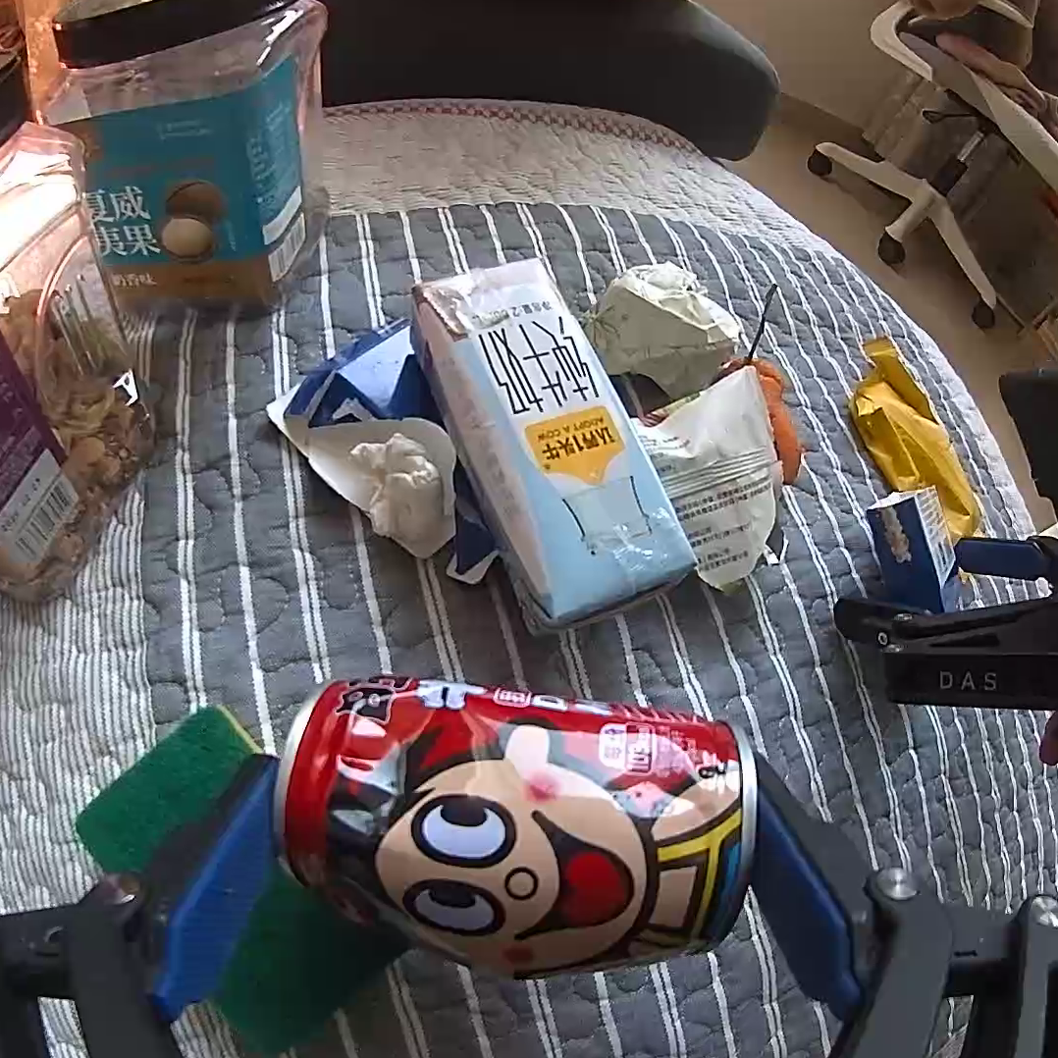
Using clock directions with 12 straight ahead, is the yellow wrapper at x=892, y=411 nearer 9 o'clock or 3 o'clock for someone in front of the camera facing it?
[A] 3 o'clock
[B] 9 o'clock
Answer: [B] 9 o'clock
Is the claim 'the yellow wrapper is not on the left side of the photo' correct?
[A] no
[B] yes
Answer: [B] yes
